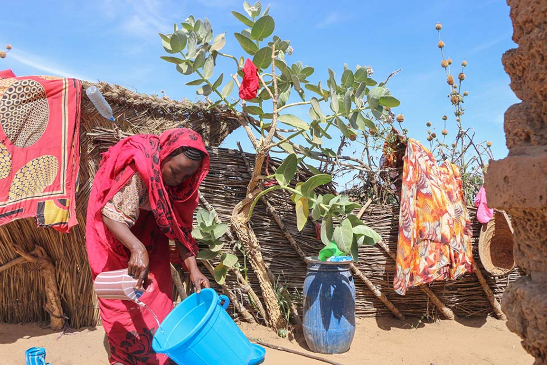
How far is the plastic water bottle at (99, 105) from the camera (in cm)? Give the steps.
Edges: (88, 87), (112, 121)
Actual size: about 32.2 cm
Size in pixels = sqrt((112 - 88)^2 + (121 - 87)^2) = 42 px
Focal length: about 440 px
Depth = focal length * actual size / size in pixels = 440 * 32.2 / 42 = 337.3 cm
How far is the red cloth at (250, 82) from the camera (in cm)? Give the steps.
Edges: (249, 58), (242, 99)
Actual size: about 33.3 cm
Size in pixels = sqrt((249 - 242)^2 + (99 - 58)^2) = 42 px
Depth = focal length * actual size / size in pixels = 440 * 33.3 / 42 = 348.9 cm
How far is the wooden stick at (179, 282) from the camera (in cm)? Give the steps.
Edges: (171, 263), (184, 298)
Actual size: about 32.9 cm
Size in pixels = sqrt((184 - 171)^2 + (298 - 263)^2) = 37 px
Depth = focal length * actual size / size in pixels = 440 * 32.9 / 37 = 391.2 cm
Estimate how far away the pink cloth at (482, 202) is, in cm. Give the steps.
Edges: (481, 186), (487, 223)
Actual size: about 35.9 cm
Size in pixels = sqrt((487 - 481)^2 + (223 - 186)^2) = 37 px
Depth = focal length * actual size / size in pixels = 440 * 35.9 / 37 = 426.9 cm
